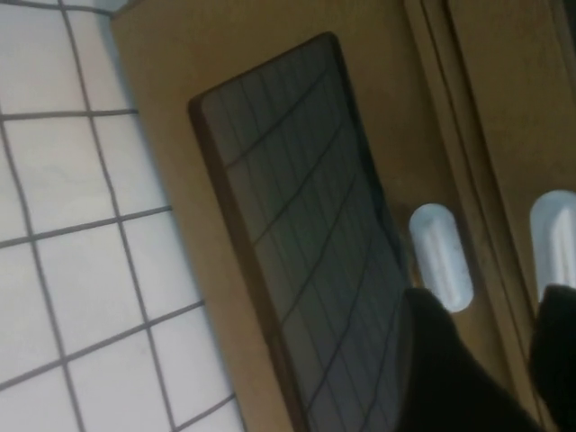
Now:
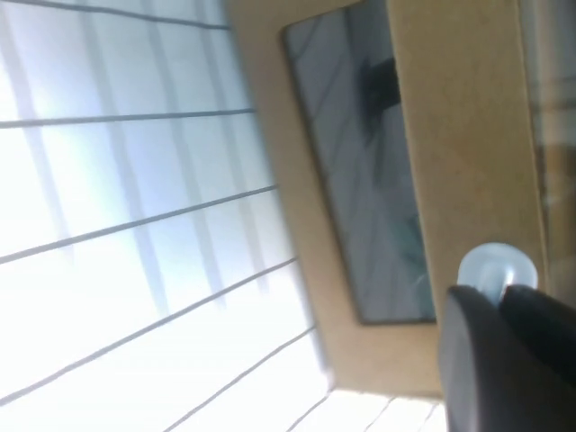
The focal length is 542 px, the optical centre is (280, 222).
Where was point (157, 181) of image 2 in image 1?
[0, 331]
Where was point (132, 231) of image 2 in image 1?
out of view
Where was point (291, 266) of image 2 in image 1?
[231, 403]
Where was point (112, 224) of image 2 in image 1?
out of view
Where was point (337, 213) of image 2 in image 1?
[276, 336]
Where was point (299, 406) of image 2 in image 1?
out of view
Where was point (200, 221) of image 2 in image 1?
[75, 373]
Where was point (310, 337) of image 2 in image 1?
out of view
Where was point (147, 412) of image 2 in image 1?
out of view
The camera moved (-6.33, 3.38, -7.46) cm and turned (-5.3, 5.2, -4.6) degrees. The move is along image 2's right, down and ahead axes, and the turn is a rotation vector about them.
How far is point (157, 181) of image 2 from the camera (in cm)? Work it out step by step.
Same point in image 1: (0, 331)
Lens distortion: small
Corrected for the turn = (0, 331) rotated by (5.3, -5.2, 4.6) degrees = (-68, 258)
Disparity in x = -68 - 157 = -225 px
Pixels from centre = -68 - 280 = -348 px
Depth = (focal length * move right - pixels from centre * move ahead) / disparity = (542 * (-6.33) - (-348) * (-7.46)) / (-225) = (-3430.86 - 2596.08) / (-225) = -6026.94 / (-225) = 26.8 cm
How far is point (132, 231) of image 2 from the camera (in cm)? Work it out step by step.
Same point in image 1: out of view, so can't triangulate
Depth by eye ≈ 25.5 cm
